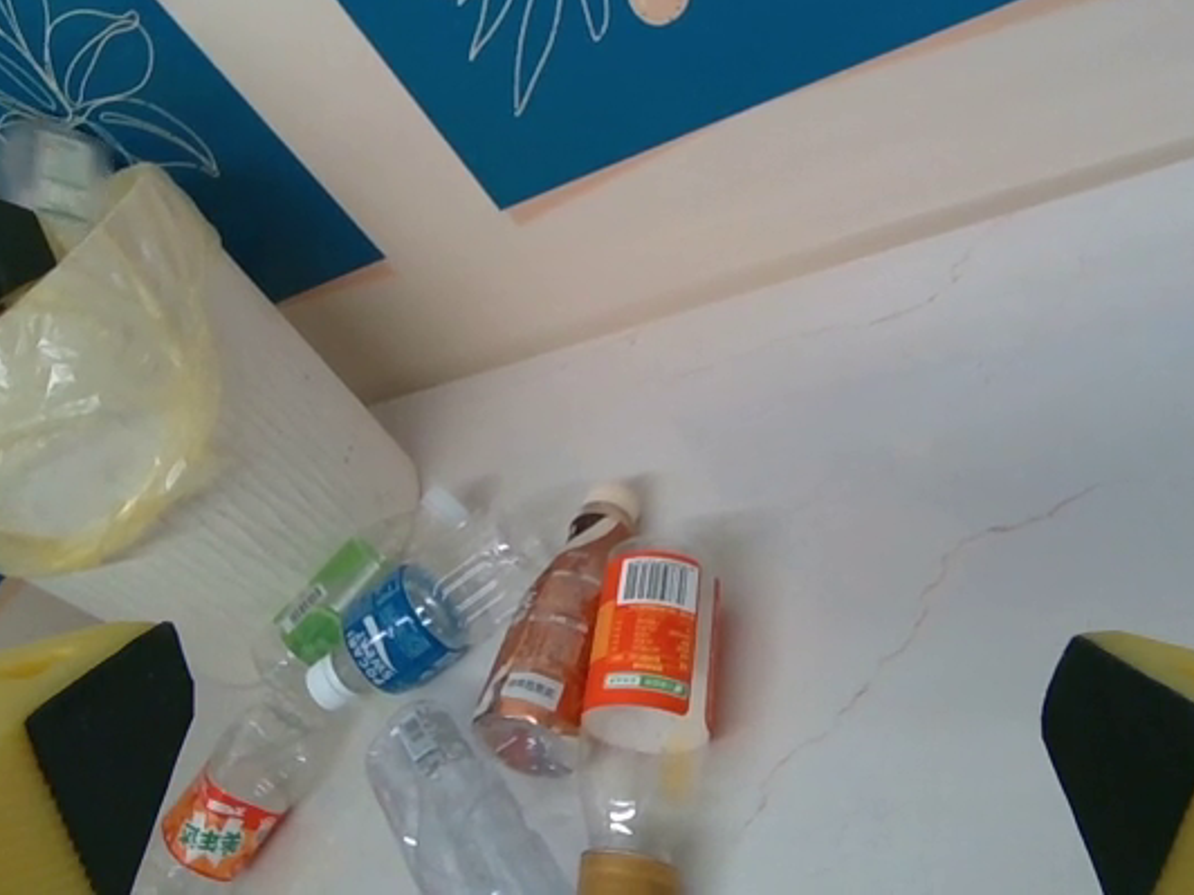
Width-wise, the orange-label bottle @ [645, 635] comes in at 4.7 cm.
The real-world length of the orange-label bottle @ [645, 635] comes to approximately 7.1 cm.
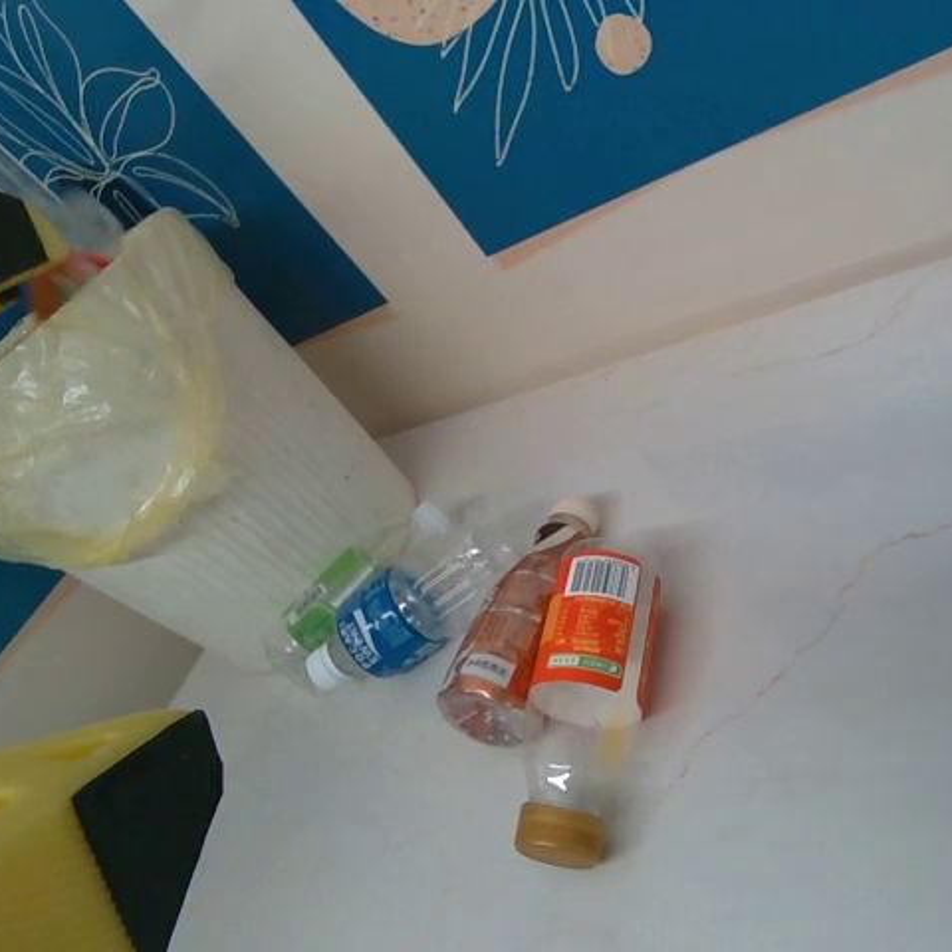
Width-wise, the tan cap @ [564, 837] comes in at 2.7 cm.
The real-world length of the tan cap @ [564, 837] comes to approximately 4.0 cm.
